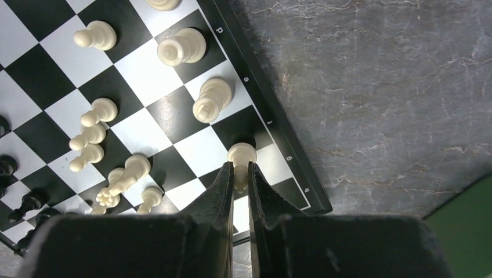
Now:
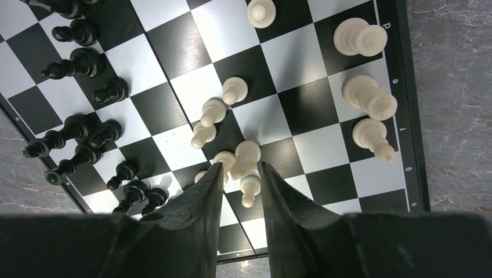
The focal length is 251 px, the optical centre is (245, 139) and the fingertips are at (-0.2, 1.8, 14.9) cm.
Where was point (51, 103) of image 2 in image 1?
out of view
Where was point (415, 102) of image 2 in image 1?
[272, 95]
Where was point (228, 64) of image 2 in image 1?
[92, 87]
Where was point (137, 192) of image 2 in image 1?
[49, 219]
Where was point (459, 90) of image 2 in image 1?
[318, 77]
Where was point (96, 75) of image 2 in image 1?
out of view
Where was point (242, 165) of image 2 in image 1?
[126, 180]
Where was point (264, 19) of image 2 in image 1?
[96, 43]
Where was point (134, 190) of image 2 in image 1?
[45, 218]
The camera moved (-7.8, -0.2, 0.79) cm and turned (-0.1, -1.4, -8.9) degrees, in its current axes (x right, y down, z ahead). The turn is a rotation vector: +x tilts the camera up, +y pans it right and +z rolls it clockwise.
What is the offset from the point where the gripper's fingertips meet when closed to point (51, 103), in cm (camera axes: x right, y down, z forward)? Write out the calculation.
In image 1: out of view, so can't triangulate
Depth by eye ≈ 18.3 cm
Right of the camera ≈ -14.3 cm
Down from the camera ≈ -2.6 cm
Offset = (right, down, depth) - fingertips = (-14.3, -2.6, 18.3) - (-0.2, 1.8, 14.9) = (-14.1, -4.4, 3.4) cm
Between the fingers? no
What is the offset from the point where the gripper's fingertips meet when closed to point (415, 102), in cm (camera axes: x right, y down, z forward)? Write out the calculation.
In image 1: (272, 95)
Lens distortion: small
Corrected for the turn = (272, 95) rotated by (0.1, 1.4, 8.9) degrees = (285, 100)
Shift in x = 285 - 415 = -130 px
Pixels from centre = 285 - 245 = 40 px
Depth = (focal length · move right - pixels from centre · move ahead) / shift = (251 · (-7.8) - 40 · 0.79) / (-130) = (-1957.8 - 31.6) / (-130) = -1989.4 / (-130) = 15.3 cm
Right of the camera = (x - centre x) · depth / focal length = (415 - 245) · 15.3 / 251 = 10.4 cm
Down from the camera = (y - centre y) · depth / focal length = (102 - 139) · 15.3 / 251 = -2.3 cm
Offset = (right, down, depth) - fingertips = (10.4, -2.3, 15.3) - (-0.2, 1.8, 14.9) = (10.6, -4.1, 0.4) cm
Between the fingers? no
